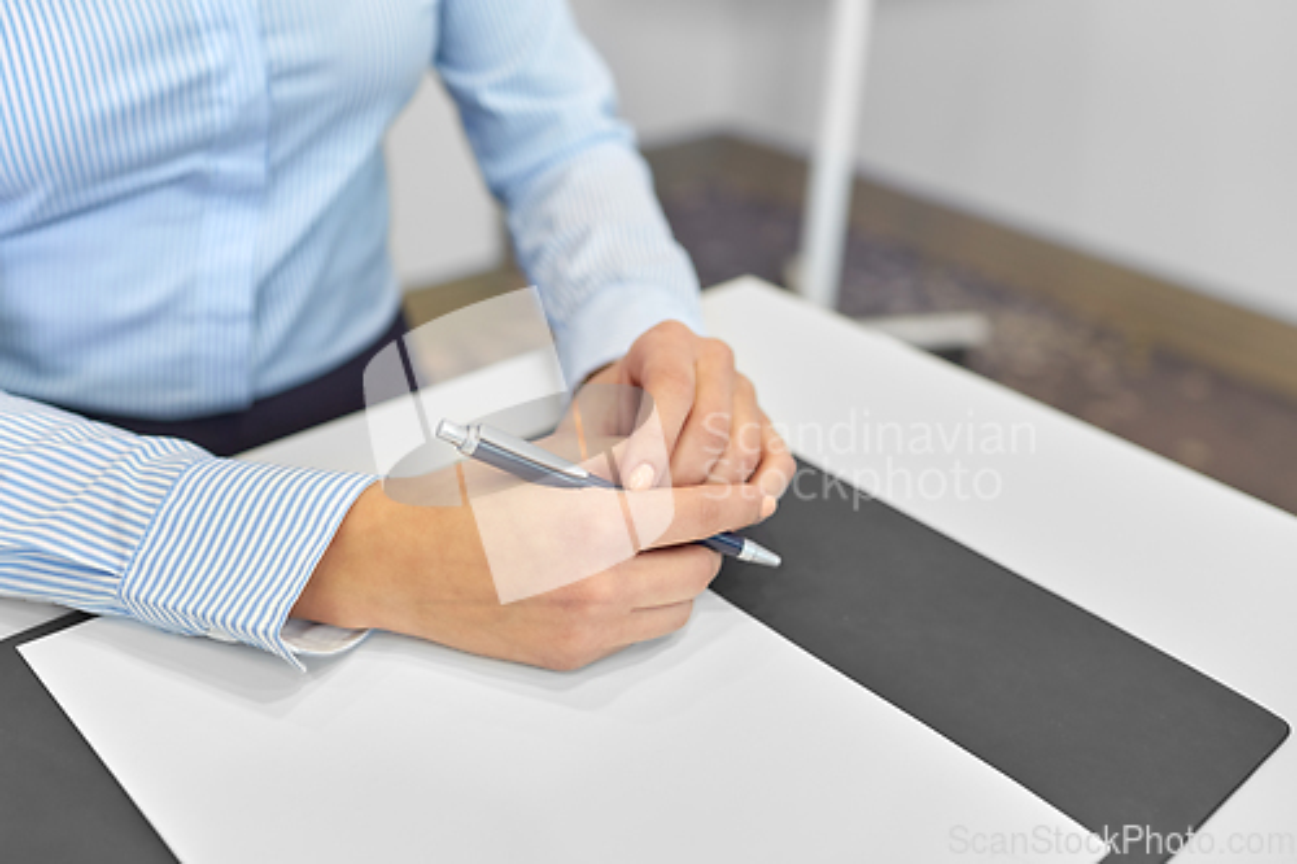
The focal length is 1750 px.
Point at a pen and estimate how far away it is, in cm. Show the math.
Position in the image: (566, 476)
Edges: (437, 426), (779, 564)
Span in the image = √((779 - 437)² + (564 - 426)²) = 369 px
Real span ≈ 13.2 cm
Depth = focal length · real span / span in the image = 1750 · 13.2 / 369 = 62.6 cm
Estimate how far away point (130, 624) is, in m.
0.636
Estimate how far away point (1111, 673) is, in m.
0.623
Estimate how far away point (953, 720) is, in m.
0.598
